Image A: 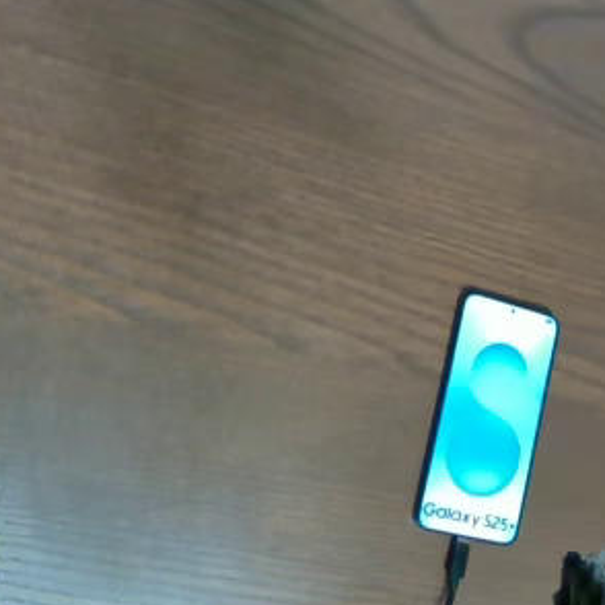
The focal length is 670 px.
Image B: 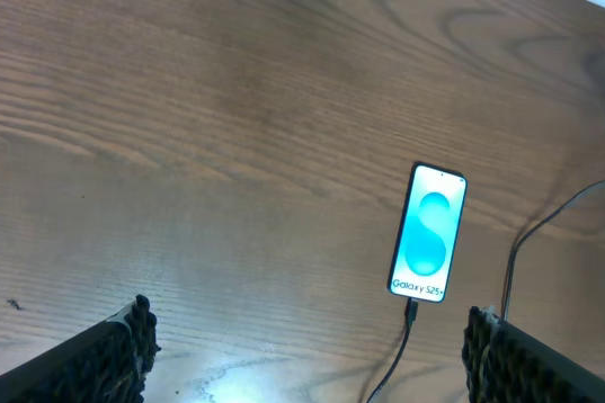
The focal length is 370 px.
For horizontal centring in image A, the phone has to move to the left.
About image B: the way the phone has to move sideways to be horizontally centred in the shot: left.
